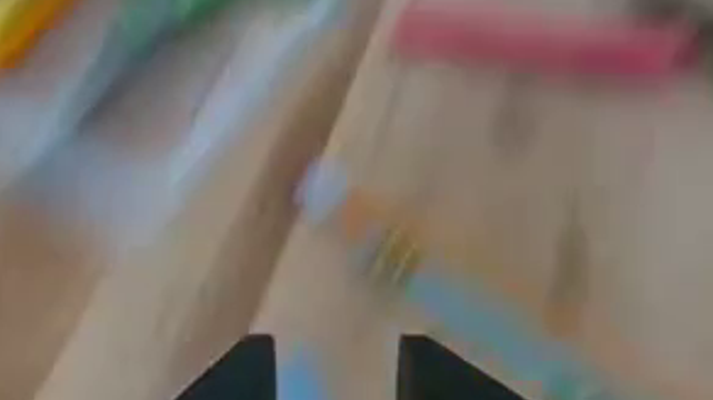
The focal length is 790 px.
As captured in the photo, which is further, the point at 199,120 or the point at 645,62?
the point at 645,62

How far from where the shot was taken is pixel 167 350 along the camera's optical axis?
214 mm

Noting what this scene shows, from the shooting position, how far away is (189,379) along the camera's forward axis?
0.212 meters

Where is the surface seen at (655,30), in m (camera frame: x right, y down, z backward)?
(0.143, -0.081, -0.402)

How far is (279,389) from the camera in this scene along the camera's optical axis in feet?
0.720

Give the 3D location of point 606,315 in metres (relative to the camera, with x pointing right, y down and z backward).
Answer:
(0.085, 0.040, -0.279)

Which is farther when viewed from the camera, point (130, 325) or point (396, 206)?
point (396, 206)

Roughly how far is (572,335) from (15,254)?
178 mm

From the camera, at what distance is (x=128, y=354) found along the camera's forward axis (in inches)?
8.24

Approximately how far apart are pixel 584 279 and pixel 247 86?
5.42 inches

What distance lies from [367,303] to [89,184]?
0.308ft

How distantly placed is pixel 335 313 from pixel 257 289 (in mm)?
25

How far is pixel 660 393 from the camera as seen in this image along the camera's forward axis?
266 mm

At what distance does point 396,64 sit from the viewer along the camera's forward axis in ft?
1.057

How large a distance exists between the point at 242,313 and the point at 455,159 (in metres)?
0.110

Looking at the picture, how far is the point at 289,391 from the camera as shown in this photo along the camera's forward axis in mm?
220

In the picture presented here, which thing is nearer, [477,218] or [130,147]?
[130,147]

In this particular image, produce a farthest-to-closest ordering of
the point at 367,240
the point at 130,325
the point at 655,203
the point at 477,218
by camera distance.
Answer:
the point at 655,203 → the point at 477,218 → the point at 367,240 → the point at 130,325

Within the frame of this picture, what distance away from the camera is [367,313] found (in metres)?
0.245

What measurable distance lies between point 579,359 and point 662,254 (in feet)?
0.227

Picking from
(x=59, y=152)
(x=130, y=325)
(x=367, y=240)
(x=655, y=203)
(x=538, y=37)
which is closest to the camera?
(x=130, y=325)

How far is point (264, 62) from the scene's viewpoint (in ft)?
0.971

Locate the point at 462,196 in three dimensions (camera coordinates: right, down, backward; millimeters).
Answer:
(37, -1, -290)
